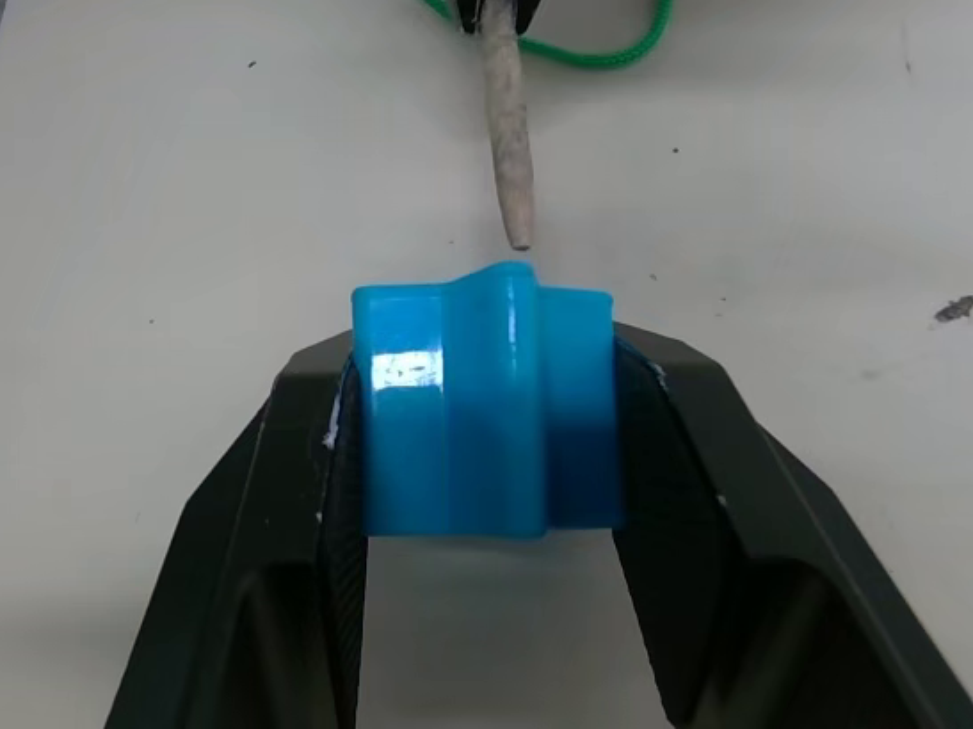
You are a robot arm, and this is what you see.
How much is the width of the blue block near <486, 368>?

Somewhere near 2.9 centimetres.

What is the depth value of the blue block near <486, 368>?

Looks like 7.7 centimetres.

